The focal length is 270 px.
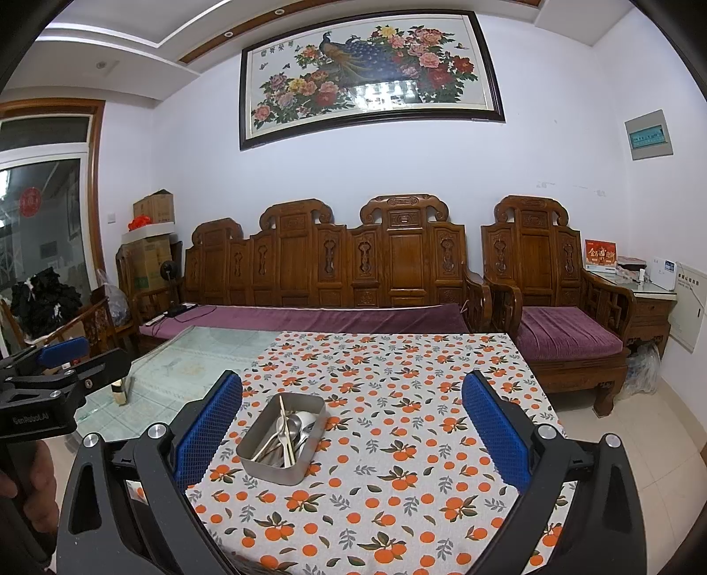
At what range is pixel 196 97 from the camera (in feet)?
5.323

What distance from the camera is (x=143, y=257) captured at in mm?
1651

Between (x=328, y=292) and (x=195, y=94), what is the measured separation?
7.181 feet

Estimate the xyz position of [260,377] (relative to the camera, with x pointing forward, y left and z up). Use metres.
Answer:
(0.727, 0.260, -0.227)

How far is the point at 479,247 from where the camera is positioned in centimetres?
148.0

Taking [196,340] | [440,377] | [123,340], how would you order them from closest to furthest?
[440,377] < [196,340] < [123,340]

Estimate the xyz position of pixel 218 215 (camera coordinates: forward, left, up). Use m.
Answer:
(1.873, 1.039, 0.646)

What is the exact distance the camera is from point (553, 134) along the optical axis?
1.135m

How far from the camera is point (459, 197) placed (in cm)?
143.9

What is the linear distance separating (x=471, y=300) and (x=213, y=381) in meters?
1.119

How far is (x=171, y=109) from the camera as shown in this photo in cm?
170.7

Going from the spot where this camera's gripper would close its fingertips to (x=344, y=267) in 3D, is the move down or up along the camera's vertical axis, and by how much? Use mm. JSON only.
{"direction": "up", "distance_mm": 224}

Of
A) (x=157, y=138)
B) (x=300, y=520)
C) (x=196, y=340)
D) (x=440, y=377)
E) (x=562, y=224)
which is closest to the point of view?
(x=300, y=520)

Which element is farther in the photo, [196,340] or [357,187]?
[357,187]

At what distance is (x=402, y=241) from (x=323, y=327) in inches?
26.47

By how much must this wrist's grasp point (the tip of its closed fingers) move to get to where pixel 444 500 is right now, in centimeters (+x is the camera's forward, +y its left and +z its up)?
(19.4, -14.5, -28.1)

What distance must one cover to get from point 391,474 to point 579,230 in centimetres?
175.4

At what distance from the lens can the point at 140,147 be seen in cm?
176.2

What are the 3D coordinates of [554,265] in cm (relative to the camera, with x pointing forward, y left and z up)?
(129.1, -121.4, 20.0)

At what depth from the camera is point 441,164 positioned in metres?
1.413

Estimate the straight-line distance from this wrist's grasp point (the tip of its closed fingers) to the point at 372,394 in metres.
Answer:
0.541

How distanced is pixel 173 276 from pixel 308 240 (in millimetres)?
1104

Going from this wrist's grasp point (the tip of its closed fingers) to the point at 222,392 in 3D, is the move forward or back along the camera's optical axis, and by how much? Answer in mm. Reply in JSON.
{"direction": "back", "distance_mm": 34}

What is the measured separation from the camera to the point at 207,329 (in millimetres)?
1117

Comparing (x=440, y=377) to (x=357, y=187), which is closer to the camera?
(x=440, y=377)

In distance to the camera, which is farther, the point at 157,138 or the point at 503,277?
the point at 157,138

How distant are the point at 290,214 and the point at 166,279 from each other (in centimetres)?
107.3
